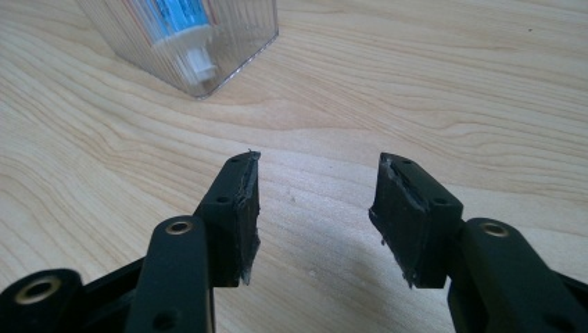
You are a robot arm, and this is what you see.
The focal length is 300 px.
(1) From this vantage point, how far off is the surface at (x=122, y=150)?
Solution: approximately 16.9 centimetres
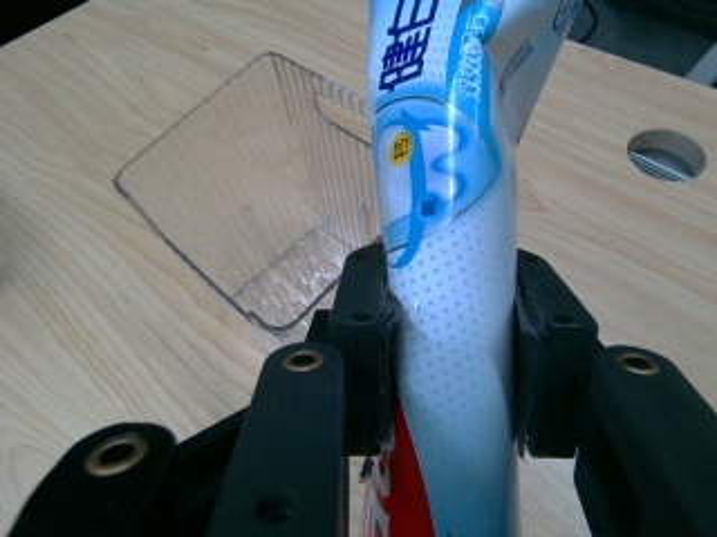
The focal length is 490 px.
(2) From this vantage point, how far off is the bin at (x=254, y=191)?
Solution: approximately 25.7 centimetres
